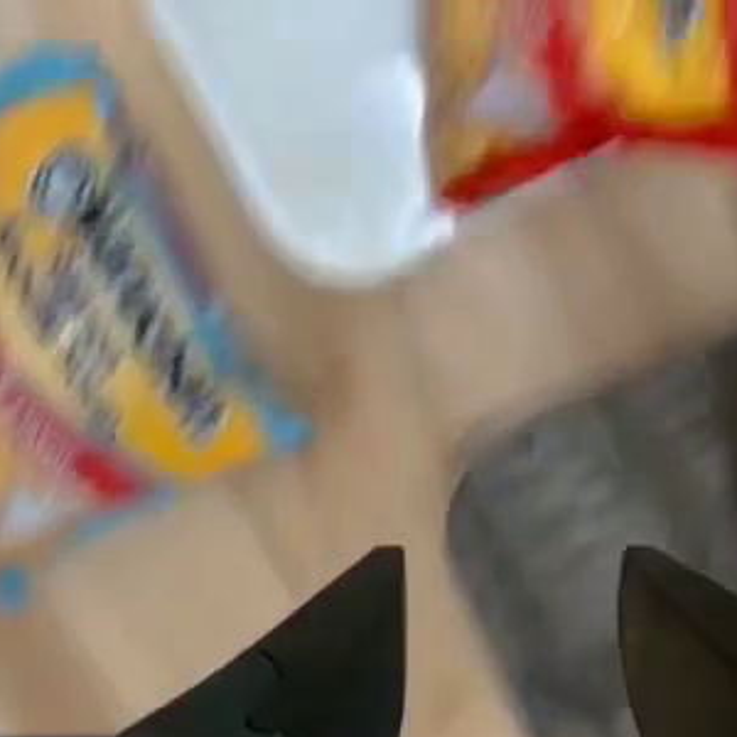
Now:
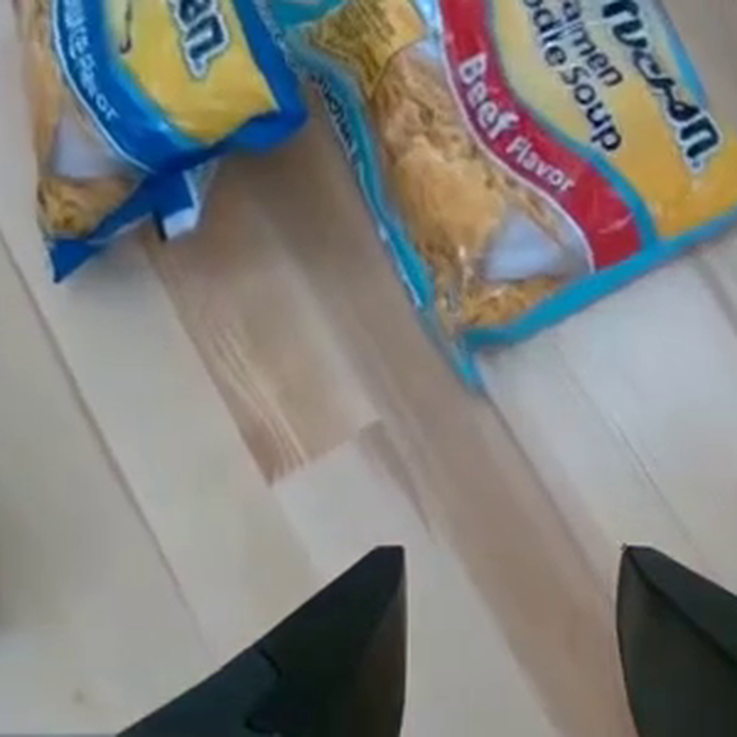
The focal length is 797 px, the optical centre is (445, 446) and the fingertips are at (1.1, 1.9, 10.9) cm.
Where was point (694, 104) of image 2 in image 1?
[202, 375]
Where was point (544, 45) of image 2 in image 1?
[42, 331]
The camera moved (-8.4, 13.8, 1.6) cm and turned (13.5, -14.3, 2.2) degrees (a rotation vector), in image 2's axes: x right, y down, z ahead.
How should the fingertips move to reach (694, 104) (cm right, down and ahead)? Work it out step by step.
Same point in image 1: (202, 375)
Lens distortion: small
With the camera's turn undone = (202, 375) rotated by (-13.5, 14.3, -2.2) degrees = (409, 569)
Shift in y = 569 - 104 = 465 px
Pixels from centre = 569 - 446 = 123 px
Depth = (focal length * move down - pixels from centre * move ahead) / shift = (797 * 13.8 - 123 * 1.6) / 465 = (10998.6 - 196.8) / 465 = 10801.8 / 465 = 23.2 cm
Right of the camera ≈ 7.3 cm
Down from the camera ≈ -10.1 cm
Offset = (right, down, depth) - fingertips = (7.3, -10.1, 23.2) - (1.1, 1.9, 10.9) = (6.2, -12.0, 12.3) cm
Between the fingers? no
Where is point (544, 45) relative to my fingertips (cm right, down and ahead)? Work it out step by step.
Same point in image 1: (42, 331)
Lens distortion: small
With the camera's turn undone = (42, 331) rotated by (-13.5, 14.3, -2.2) degrees = (269, 533)
Shift in y = 533 - 45 = 488 px
Pixels from centre = 533 - 446 = 87 px
Depth = (focal length * move down - pixels from centre * move ahead) / shift = (797 * 13.8 - 87 * 1.6) / 488 = (10998.6 - 139.2) / 488 = 10859.4 / 488 = 22.3 cm
Right of the camera = (x - centre x) * depth / focal length = (544 - 445) * 22.3 / 797 = 2.8 cm
Down from the camera = (y - centre y) * depth / focal length = (45 - 446) * 22.3 / 797 = -11.2 cm
Offset = (right, down, depth) - fingertips = (2.8, -11.2, 22.3) - (1.1, 1.9, 10.9) = (1.7, -13.1, 11.4) cm
Between the fingers? no
